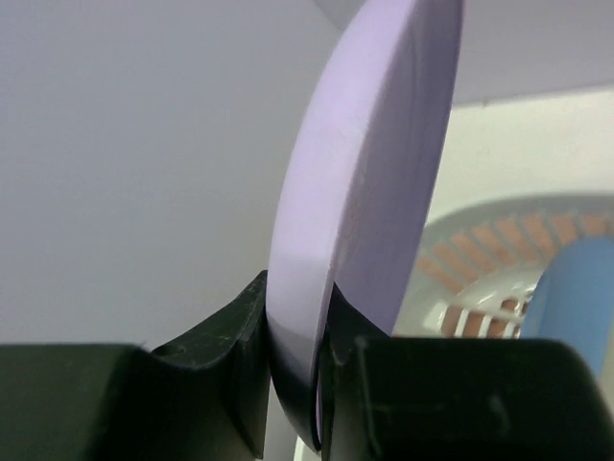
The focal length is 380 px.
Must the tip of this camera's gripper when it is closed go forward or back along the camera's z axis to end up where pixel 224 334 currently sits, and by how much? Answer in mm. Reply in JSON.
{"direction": "back", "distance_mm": 67}

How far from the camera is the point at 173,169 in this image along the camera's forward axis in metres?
0.409

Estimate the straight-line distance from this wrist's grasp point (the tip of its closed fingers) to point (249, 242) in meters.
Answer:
0.345

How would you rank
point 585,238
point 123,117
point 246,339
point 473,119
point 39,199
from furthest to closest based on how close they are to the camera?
1. point 473,119
2. point 123,117
3. point 39,199
4. point 585,238
5. point 246,339

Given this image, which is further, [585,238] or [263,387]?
[585,238]

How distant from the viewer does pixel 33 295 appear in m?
0.342

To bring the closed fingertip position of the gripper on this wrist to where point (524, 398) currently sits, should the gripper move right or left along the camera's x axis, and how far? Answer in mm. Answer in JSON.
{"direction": "right", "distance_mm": 24}

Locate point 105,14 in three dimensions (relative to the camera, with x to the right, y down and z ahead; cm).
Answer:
(-19.1, -20.6, 34.7)

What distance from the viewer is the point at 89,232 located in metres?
0.365

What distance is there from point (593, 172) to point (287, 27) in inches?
16.07

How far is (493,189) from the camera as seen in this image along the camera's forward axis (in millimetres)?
502

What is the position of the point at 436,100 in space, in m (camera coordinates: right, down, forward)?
(0.056, -0.059, 0.164)

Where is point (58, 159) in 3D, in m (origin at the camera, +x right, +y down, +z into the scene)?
(-0.231, -0.069, 0.340)

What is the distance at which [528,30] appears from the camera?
1.322 feet

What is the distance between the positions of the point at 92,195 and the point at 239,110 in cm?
19.0

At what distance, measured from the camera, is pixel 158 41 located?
38.0cm

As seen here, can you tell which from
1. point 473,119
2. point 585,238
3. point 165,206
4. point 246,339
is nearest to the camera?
point 246,339

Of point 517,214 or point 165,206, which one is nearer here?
point 517,214

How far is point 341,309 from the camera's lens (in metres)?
0.099

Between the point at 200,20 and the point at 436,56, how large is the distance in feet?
1.112

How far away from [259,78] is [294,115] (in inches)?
2.66

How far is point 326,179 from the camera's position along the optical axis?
3.22 inches

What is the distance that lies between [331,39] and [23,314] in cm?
49.0

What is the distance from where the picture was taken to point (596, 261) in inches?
10.18

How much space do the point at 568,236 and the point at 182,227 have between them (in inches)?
15.23

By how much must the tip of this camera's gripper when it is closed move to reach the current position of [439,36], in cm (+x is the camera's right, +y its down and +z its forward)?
(6.1, -10.0, 0.7)

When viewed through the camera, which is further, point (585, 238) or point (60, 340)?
point (60, 340)
